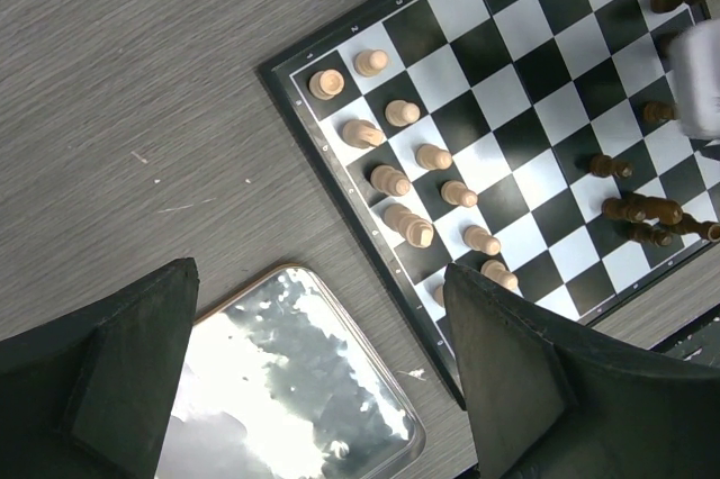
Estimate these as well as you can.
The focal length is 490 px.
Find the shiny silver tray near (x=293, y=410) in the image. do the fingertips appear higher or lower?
higher
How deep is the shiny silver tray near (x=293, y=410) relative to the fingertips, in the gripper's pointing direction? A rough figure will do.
3 cm
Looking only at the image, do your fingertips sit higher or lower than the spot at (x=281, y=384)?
higher
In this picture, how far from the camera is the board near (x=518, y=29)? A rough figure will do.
31 cm
